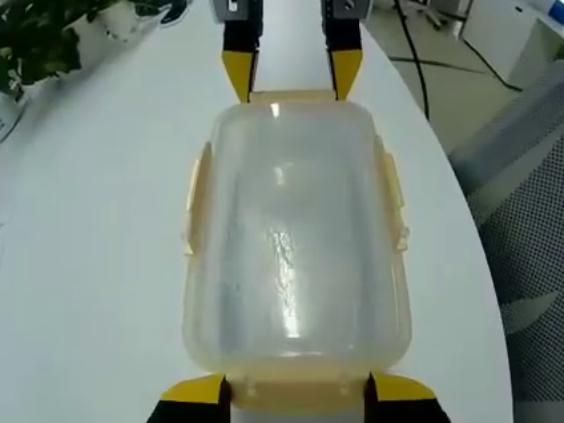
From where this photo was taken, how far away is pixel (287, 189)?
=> 8.0 in
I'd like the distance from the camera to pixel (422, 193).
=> 9.2 in
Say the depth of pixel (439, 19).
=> 85.2 in
